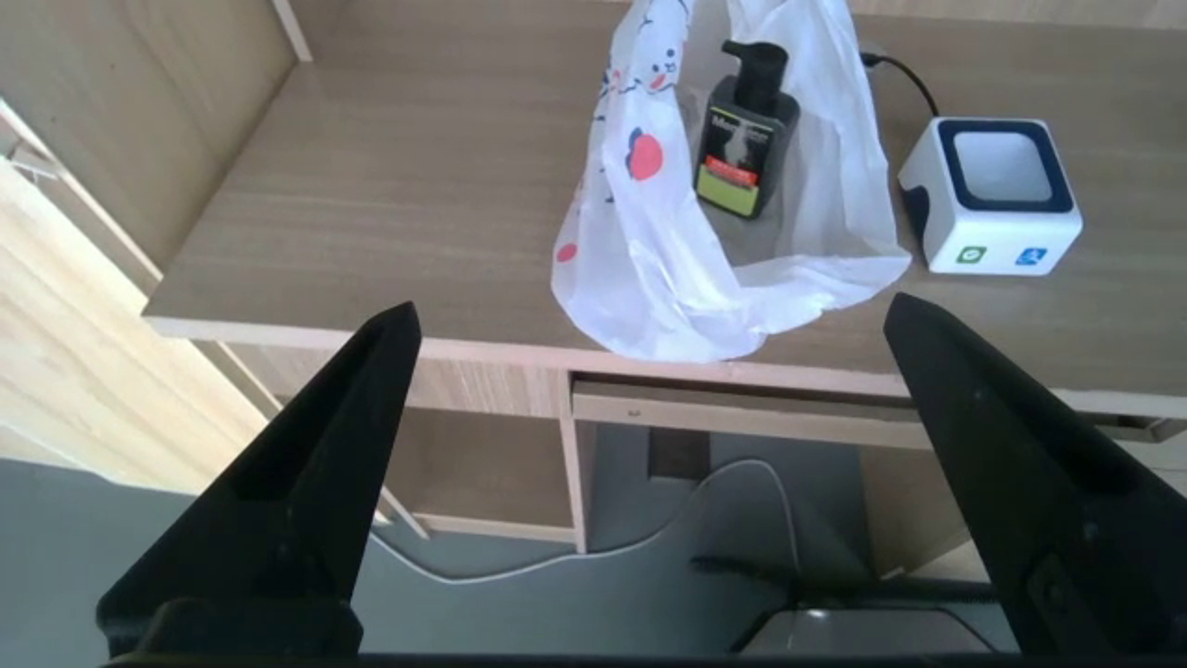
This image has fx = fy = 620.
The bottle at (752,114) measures 6.2 cm across.
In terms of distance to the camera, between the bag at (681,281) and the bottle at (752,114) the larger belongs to the bottle.
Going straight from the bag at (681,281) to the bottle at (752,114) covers 16.2 cm.
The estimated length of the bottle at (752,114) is 13.3 cm.
